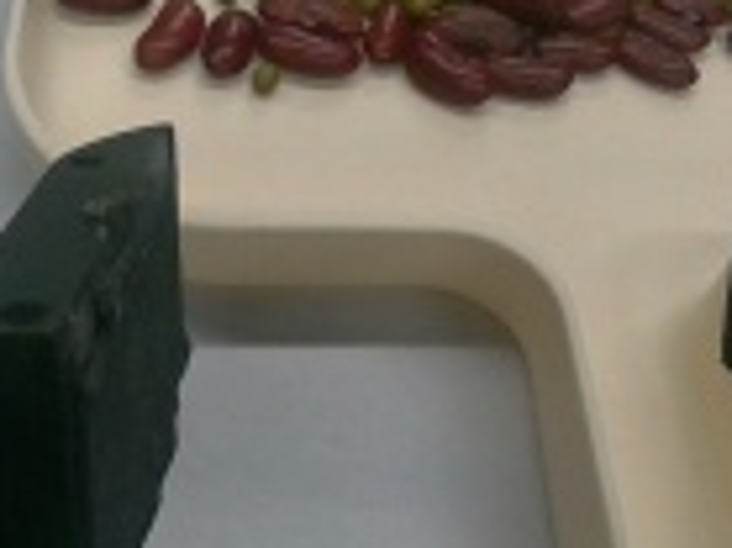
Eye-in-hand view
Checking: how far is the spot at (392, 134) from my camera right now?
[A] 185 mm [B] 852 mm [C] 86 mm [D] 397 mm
[A] 185 mm
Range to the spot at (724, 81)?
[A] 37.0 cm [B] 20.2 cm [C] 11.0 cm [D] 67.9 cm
[B] 20.2 cm
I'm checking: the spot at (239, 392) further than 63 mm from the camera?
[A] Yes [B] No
[A] Yes
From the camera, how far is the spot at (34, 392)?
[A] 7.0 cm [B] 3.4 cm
[A] 7.0 cm
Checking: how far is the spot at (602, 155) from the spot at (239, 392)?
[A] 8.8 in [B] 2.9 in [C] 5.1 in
[B] 2.9 in
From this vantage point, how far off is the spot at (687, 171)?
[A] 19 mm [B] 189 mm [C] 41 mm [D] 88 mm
[B] 189 mm
